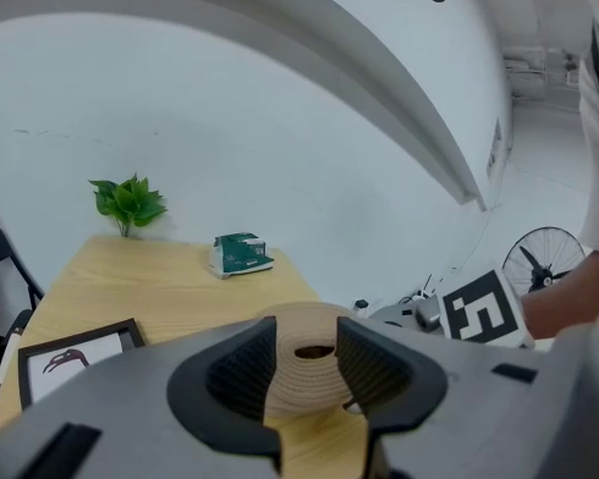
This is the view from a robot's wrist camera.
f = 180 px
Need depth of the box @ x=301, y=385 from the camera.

I'd estimate 0.197 m.

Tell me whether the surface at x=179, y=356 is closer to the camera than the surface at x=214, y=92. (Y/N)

Y.

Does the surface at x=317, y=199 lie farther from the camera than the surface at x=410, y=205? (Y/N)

N.

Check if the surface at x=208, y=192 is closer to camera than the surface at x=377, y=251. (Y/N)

Y.

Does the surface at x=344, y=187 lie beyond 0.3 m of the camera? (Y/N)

Y.

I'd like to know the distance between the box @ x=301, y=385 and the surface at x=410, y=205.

Close to 1.099 m.

